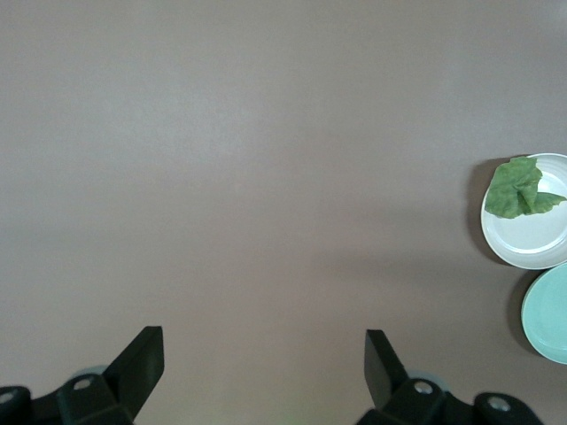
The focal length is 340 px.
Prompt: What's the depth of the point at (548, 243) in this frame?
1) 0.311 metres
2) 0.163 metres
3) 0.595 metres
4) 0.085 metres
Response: 3) 0.595 metres

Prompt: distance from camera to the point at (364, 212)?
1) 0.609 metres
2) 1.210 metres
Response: 1) 0.609 metres

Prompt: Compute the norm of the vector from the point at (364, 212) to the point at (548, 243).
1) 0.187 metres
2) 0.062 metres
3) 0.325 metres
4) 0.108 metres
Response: 3) 0.325 metres

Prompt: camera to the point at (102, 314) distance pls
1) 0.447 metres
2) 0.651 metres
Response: 2) 0.651 metres

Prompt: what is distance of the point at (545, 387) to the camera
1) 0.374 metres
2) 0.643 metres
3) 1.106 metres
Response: 2) 0.643 metres

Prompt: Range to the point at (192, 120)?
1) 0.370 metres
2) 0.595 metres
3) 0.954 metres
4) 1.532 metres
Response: 2) 0.595 metres

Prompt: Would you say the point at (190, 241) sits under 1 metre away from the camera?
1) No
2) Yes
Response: 2) Yes

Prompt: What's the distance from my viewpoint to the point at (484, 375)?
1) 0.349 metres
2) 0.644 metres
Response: 2) 0.644 metres

